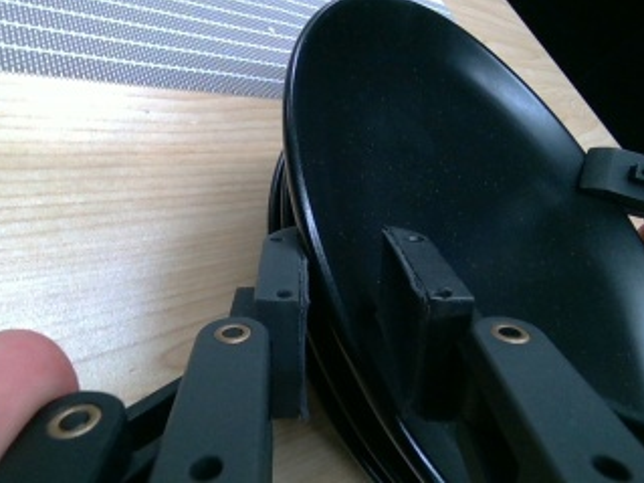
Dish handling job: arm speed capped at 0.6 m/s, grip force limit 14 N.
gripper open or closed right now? Open, jaws apart
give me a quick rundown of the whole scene A stack of glossy black plates sits on a pale wood-grain surface, with the top one tilted up. The dark jaws in the foreground are on either side of its rim, and another dark gripper-like part is at its right edge. A grey woven mat lies at the top left and a fingertip shows at the lower left.
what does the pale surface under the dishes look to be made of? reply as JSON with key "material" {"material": "wood"}
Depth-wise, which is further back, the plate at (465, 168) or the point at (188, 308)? The plate at (465, 168).
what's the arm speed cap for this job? 0.6 m/s
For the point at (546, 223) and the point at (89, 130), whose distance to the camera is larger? The point at (546, 223).
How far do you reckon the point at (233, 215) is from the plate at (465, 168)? Approx. 0.107 meters.
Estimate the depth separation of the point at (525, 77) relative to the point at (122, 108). Approx. 0.280 meters.
